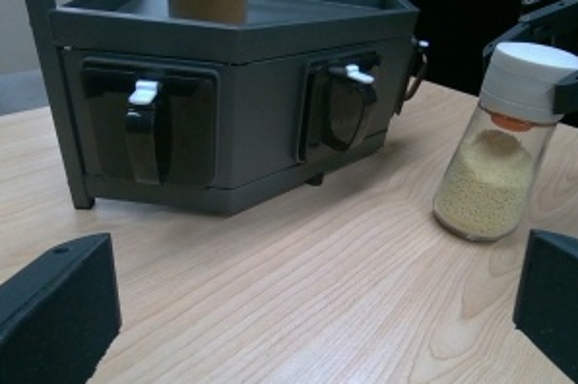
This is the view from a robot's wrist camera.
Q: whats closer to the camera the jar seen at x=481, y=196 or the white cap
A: the white cap
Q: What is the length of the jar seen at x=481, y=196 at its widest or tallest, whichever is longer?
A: about 13.6 cm
